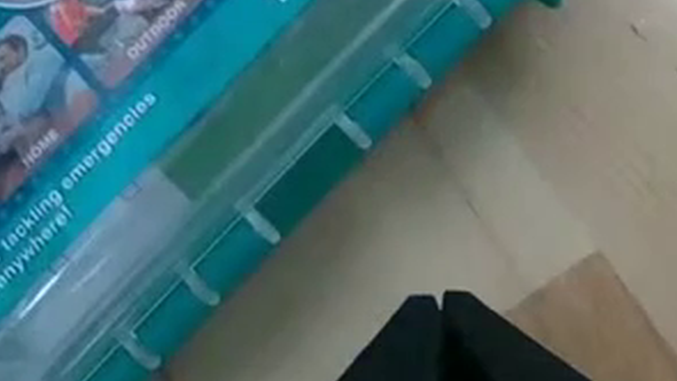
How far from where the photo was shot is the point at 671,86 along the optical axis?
147 millimetres

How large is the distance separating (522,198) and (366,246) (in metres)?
0.034

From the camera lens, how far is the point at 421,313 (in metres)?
0.095

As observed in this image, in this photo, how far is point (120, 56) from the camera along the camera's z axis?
0.409 ft

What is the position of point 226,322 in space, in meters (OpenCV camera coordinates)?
(-0.024, 0.028, 0.159)

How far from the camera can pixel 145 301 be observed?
126 mm

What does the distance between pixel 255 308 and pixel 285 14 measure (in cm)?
6.6

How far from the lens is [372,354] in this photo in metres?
0.082

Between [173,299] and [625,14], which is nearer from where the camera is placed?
[173,299]

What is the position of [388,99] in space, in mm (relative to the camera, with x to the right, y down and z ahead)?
(9, -16, 129)

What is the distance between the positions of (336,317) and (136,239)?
0.049 m

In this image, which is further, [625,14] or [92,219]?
[625,14]

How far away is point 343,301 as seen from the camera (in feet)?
0.504

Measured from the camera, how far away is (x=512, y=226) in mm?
148

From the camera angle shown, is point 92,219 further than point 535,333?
No

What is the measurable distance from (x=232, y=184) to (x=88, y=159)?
0.91 inches

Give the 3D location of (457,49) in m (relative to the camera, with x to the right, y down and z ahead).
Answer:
(0.021, -0.025, 0.130)

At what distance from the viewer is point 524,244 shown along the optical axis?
0.482 feet

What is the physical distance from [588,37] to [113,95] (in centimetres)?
9.6

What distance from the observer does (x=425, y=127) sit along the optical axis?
0.159m

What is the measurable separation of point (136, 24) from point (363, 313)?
0.070 metres
